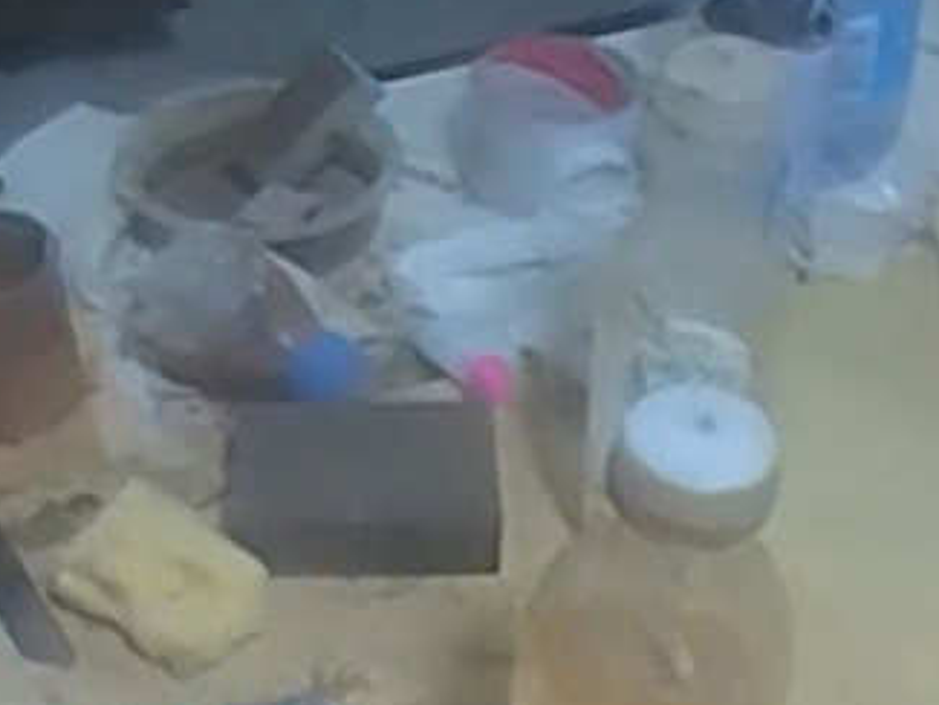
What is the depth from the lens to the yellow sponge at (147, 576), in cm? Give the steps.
Edges: (83, 528), (251, 638)
Actual span across the view ≈ 7.1 cm
Span in the image = √((251 − 83)² + (638 − 528)²) = 201 px
Focal length ≈ 1930 px
Depth = focal length × actual span / span in the image = 1930 × 7.1 / 201 = 68.2 cm
